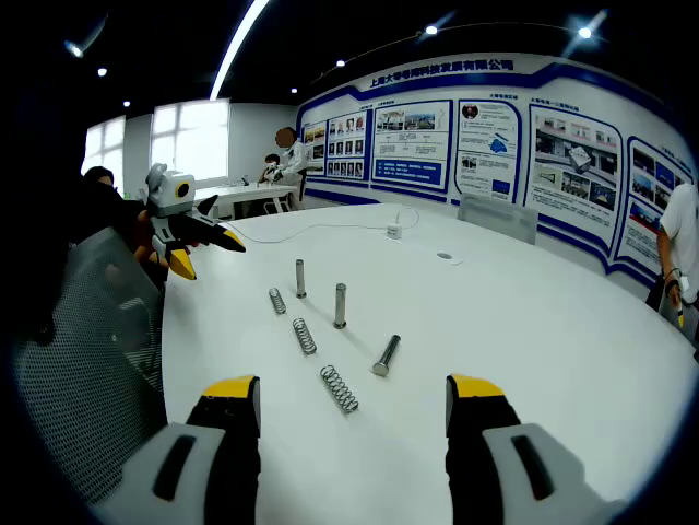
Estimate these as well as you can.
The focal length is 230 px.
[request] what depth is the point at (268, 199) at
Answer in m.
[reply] I'd say 2.40 metres.
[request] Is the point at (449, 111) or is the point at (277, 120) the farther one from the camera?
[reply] The point at (277, 120) is the farther one.
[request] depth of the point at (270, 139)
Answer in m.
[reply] Around 4.13 metres.
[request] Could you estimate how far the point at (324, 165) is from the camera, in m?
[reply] Roughly 3.84 metres from the viewpoint.
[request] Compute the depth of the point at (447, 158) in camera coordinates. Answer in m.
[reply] Estimated at 2.08 metres.
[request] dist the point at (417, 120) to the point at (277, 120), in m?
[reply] Somewhere around 3.38 metres.
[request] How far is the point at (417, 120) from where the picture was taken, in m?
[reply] I'd estimate 2.18 metres.
